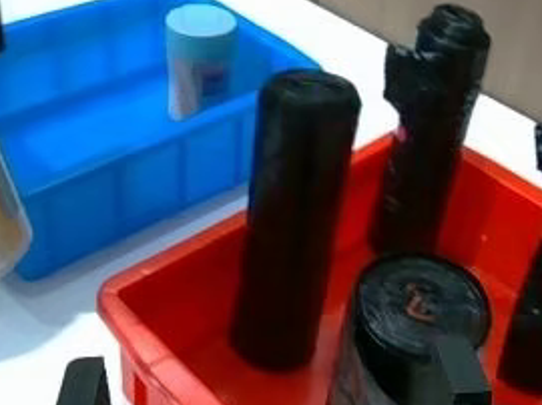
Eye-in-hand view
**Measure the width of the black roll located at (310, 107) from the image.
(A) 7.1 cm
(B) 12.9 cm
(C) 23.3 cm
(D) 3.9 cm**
D

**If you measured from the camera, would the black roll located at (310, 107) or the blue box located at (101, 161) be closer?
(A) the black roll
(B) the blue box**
A

